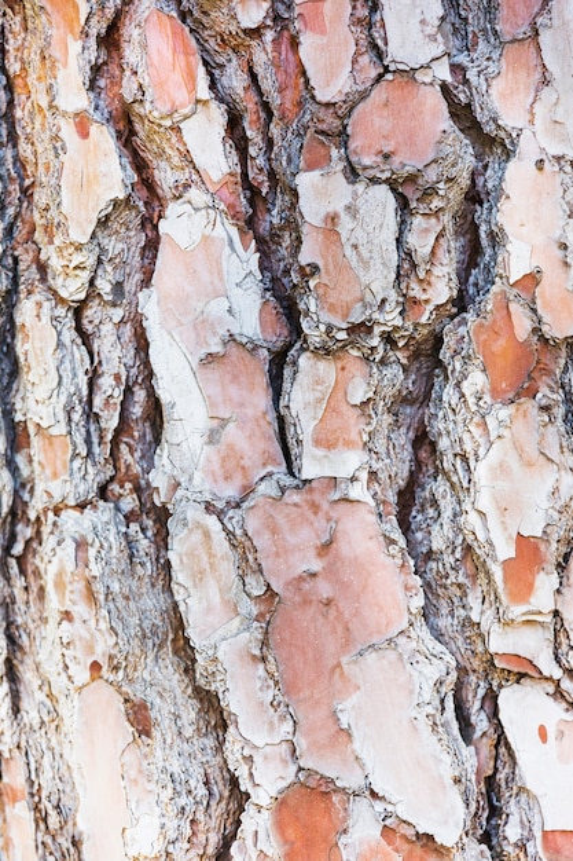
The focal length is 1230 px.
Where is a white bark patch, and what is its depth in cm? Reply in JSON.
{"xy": [401, 746], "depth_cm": 45.3}
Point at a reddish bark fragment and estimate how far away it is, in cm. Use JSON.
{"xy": [323, 605], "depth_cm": 46.3}
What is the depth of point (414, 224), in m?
0.465
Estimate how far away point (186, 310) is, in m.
0.477
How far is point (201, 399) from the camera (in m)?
0.473
